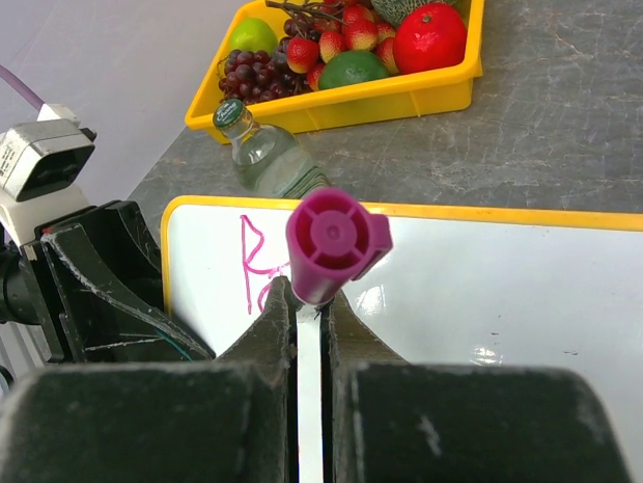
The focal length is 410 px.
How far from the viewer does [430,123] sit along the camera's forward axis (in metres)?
0.431

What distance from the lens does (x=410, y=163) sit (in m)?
0.418

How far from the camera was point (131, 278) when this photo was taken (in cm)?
27.9

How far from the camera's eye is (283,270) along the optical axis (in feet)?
0.718

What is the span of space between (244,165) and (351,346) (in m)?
0.272

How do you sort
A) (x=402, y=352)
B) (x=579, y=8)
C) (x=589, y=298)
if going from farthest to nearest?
(x=579, y=8), (x=402, y=352), (x=589, y=298)

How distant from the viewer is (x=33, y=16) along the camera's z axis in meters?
0.522

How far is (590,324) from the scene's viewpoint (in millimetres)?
144

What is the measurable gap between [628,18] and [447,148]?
207mm

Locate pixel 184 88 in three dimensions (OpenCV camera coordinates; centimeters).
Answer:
(-24.1, -26.8, 70.4)

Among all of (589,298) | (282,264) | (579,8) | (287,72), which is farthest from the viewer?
(287,72)

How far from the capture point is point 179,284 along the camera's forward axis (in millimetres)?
266

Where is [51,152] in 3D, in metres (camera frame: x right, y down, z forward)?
(-0.147, -0.049, 0.216)

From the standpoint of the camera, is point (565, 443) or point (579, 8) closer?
point (565, 443)

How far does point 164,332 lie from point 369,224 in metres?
0.222

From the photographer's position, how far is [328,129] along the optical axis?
49.7 cm

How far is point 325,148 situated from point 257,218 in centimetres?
27.9

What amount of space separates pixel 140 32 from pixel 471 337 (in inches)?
26.60

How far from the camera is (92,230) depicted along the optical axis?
0.262m

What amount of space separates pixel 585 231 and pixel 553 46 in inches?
14.27

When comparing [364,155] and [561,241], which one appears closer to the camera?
[561,241]

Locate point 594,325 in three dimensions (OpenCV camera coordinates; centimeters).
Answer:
(9.7, 3.0, 14.3)
